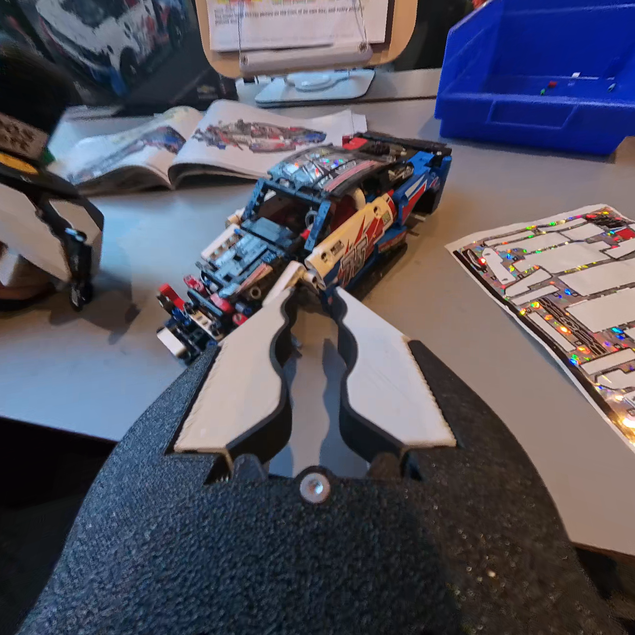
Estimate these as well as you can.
Which one is more distant from the lens: point [174, 54] or point [18, 541]? Use a full sentence. Answer: Between point [174, 54] and point [18, 541], the object deeper in the scene is point [174, 54].
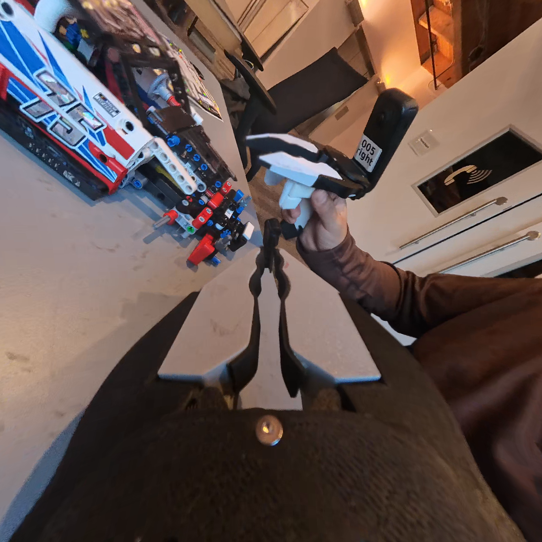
Which one is more distant from the lens: point [112, 122] or point [270, 274]? Use a full sentence. Answer: Between point [112, 122] and point [270, 274], the object deeper in the scene is point [270, 274].
